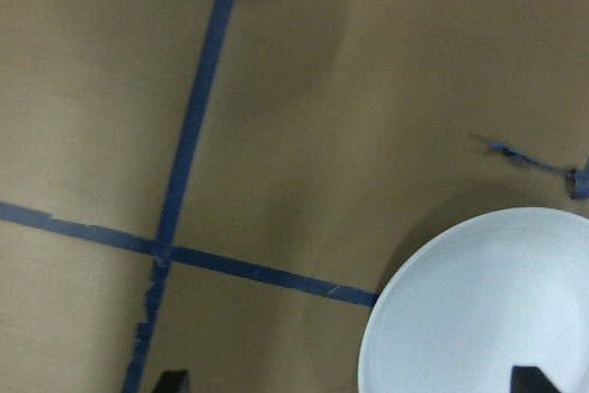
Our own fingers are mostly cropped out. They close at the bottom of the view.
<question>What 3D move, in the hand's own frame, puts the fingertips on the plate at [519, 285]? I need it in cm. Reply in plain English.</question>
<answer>The gripper should go 12.5 cm to the right, 2.4 cm down and 17.9 cm forward.</answer>
